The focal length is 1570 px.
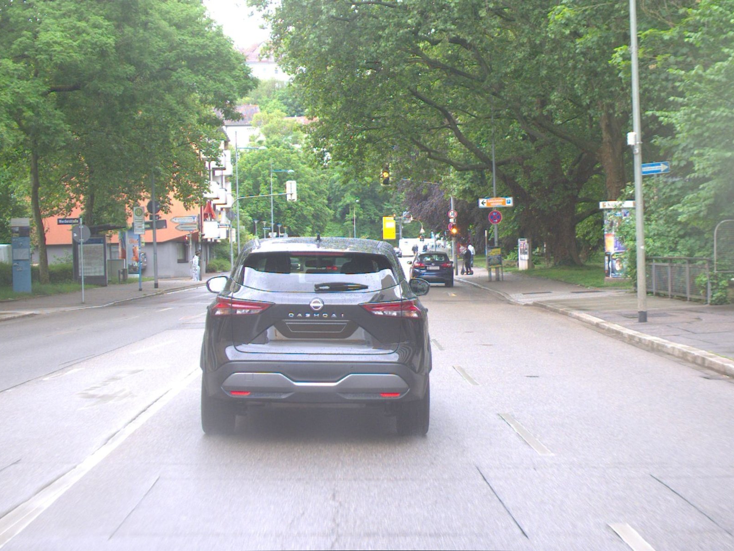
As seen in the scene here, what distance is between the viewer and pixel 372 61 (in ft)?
214

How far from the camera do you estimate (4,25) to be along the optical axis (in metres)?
48.6

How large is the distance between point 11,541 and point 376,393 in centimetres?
398

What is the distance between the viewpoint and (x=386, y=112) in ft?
256

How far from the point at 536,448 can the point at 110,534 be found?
178 inches

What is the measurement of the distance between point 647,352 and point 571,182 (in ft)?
186

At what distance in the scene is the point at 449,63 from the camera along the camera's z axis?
66.7 meters

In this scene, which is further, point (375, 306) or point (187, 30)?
point (187, 30)

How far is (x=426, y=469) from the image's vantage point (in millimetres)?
10873

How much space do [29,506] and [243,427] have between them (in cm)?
270

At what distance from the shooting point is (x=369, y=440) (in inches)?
482

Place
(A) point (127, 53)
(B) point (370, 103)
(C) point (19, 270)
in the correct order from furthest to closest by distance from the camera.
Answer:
(B) point (370, 103), (C) point (19, 270), (A) point (127, 53)

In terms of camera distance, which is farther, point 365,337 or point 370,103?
point 370,103

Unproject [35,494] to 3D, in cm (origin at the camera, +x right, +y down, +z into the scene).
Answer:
(-201, 131, 951)

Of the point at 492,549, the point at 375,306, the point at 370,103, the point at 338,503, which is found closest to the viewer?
the point at 492,549

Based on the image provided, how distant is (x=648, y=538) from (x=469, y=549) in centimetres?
98

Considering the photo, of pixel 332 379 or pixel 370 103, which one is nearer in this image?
pixel 332 379

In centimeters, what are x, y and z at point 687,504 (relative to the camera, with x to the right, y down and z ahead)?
(191, 135, 934)

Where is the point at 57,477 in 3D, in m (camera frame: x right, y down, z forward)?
(-2.04, 1.32, 10.33)

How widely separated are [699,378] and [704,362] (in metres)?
2.38

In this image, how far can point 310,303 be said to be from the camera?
11.5m

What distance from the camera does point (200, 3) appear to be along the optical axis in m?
50.4

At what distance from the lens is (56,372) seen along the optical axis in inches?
755
